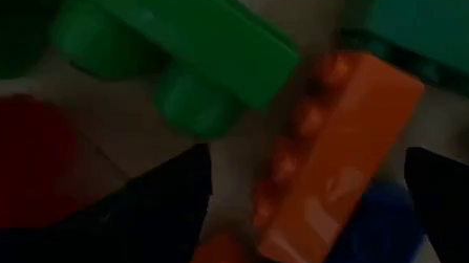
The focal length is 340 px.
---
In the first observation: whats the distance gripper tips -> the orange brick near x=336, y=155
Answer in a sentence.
It measures 0.017m.
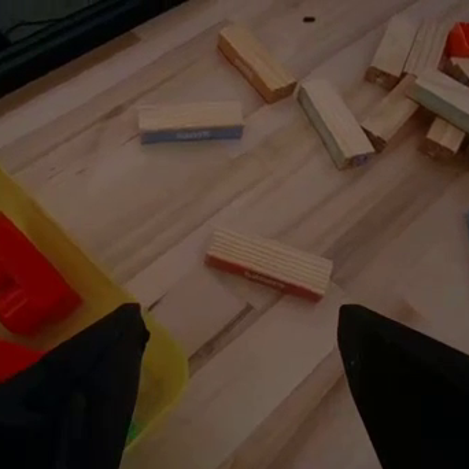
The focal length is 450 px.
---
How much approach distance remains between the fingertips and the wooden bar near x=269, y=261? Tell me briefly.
Roughly 0.157m ahead of the tips.
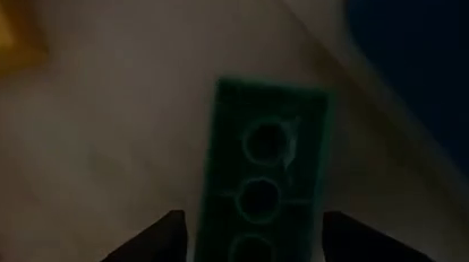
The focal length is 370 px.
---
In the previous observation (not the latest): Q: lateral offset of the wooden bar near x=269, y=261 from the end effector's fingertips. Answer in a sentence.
It comes to 0.029m right.
